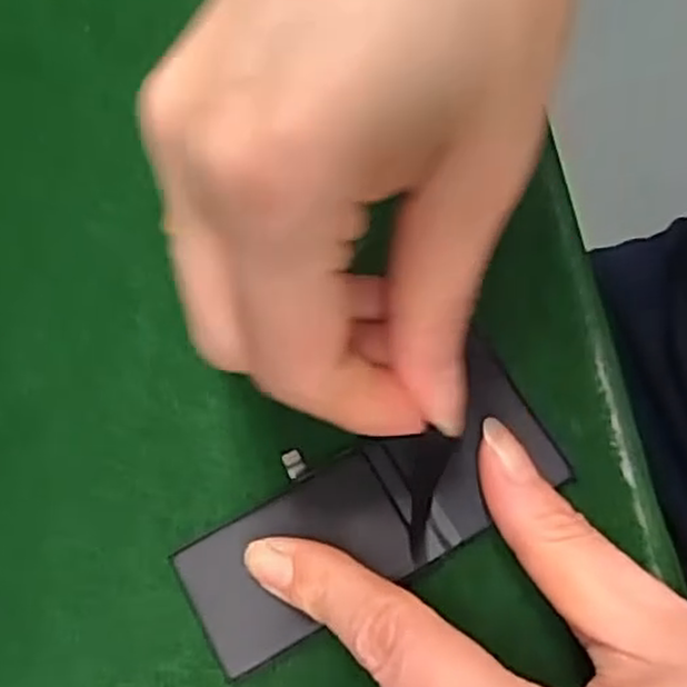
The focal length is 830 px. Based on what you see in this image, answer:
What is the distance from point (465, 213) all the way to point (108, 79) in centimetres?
16.0

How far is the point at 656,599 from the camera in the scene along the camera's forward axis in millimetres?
170

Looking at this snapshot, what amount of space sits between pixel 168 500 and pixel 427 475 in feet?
0.214

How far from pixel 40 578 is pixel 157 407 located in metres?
0.050

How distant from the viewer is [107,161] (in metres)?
0.254

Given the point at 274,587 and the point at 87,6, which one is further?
the point at 87,6

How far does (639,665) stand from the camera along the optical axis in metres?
0.160

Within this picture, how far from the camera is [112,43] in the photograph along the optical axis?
0.271 m

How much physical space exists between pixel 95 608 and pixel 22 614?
0.017 metres

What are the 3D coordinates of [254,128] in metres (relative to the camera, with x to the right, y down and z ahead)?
(-0.014, -0.033, 0.127)

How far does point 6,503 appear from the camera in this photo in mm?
209

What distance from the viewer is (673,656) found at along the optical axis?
0.519 ft

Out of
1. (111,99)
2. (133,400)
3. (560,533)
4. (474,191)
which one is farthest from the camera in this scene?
(111,99)

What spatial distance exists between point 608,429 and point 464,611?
5.9cm

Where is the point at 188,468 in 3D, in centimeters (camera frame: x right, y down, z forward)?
(-3.9, 3.2, 21.0)

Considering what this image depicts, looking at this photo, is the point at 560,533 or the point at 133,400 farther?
the point at 133,400

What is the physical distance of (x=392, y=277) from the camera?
0.521 feet

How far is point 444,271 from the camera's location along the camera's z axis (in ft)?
0.522

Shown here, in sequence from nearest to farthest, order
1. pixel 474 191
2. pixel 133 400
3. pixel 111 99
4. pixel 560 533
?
pixel 474 191
pixel 560 533
pixel 133 400
pixel 111 99

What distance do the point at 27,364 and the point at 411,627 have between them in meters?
0.127

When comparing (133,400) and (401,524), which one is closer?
(401,524)

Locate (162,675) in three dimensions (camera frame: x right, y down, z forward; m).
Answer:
(-0.042, 0.077, 0.189)

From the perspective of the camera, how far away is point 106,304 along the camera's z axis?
0.233m
